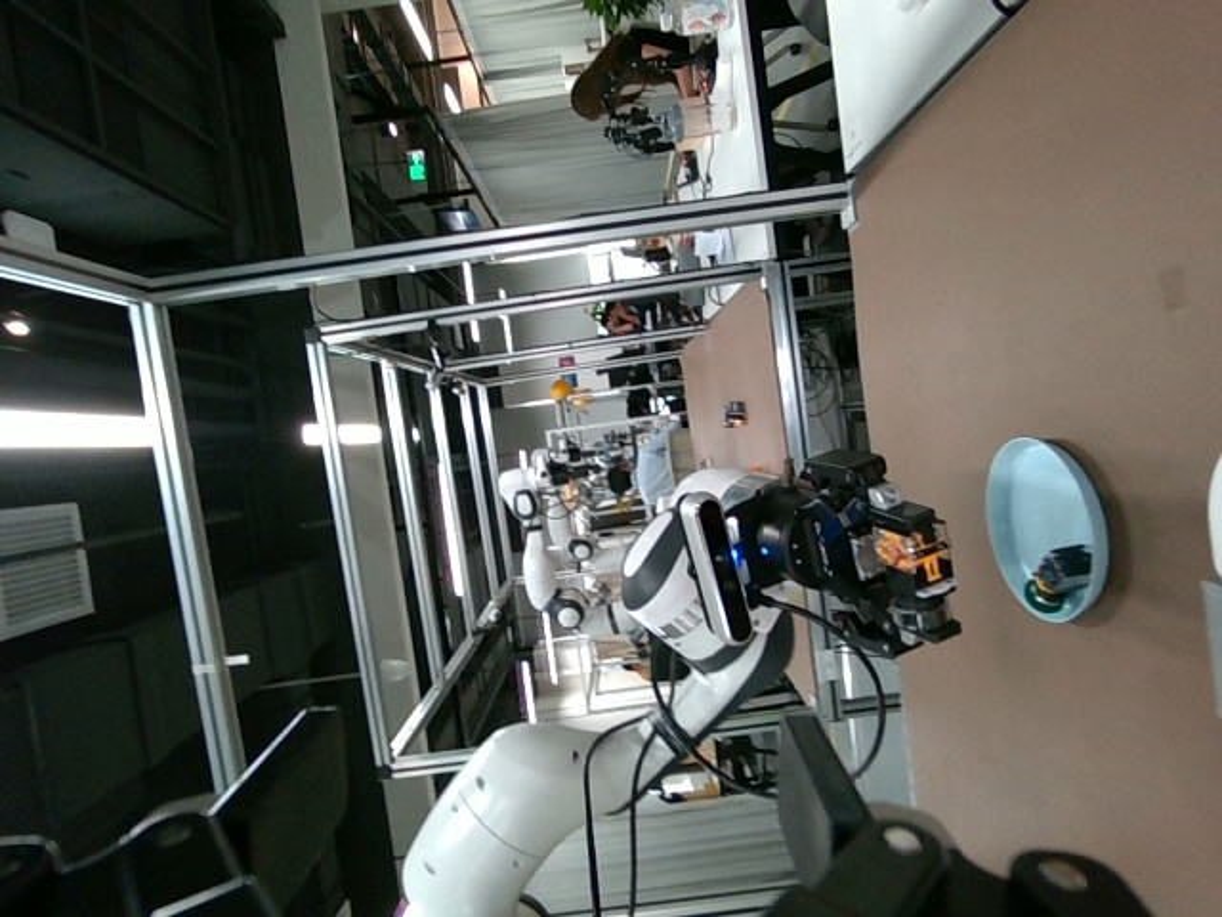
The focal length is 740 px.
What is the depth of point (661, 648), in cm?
67.5
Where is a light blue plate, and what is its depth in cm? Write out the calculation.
Pixel: (1049, 501)
Opposite edges: (1033, 439), (1063, 622)
Span in the image = √((1063 - 1033)² + (622 - 439)²) = 185 px
True span ≈ 18.1 cm
Depth = focal length × true span / span in the image = 740 × 18.1 / 185 = 72.4 cm
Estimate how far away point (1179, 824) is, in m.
0.62
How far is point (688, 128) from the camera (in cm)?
251.9
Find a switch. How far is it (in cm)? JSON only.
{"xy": [921, 558], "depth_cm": 48.3}
